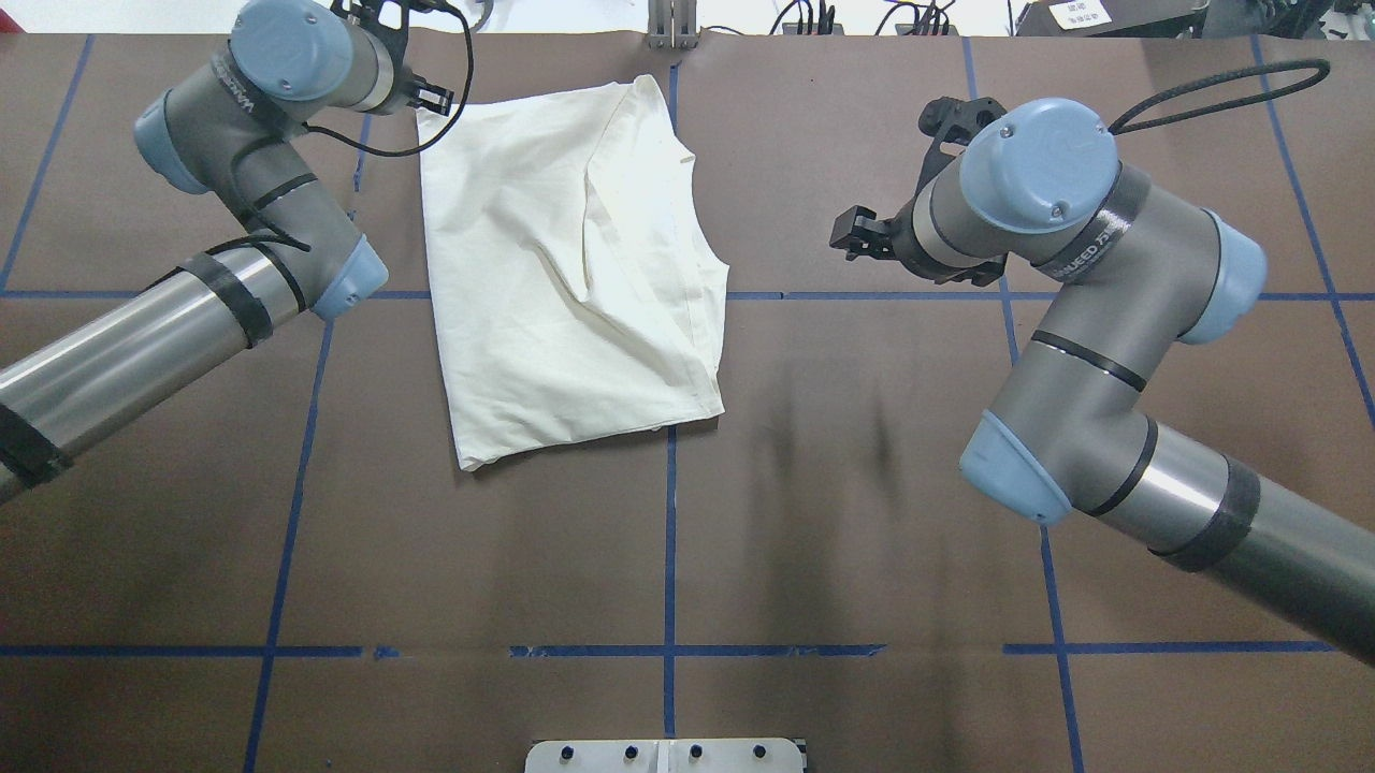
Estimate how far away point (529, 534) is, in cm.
79.5
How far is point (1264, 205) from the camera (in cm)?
95.4
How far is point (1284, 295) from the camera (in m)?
0.904
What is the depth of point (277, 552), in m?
0.788
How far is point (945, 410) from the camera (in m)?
0.853
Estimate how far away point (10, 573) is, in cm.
76.9
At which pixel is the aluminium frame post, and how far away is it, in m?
(671, 24), 0.990 m
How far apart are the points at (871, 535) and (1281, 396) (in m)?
0.510
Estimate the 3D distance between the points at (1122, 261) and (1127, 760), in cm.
54.2
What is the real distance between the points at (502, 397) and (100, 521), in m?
0.437
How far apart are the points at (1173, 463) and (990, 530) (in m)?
0.353
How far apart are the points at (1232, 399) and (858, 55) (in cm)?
63.3
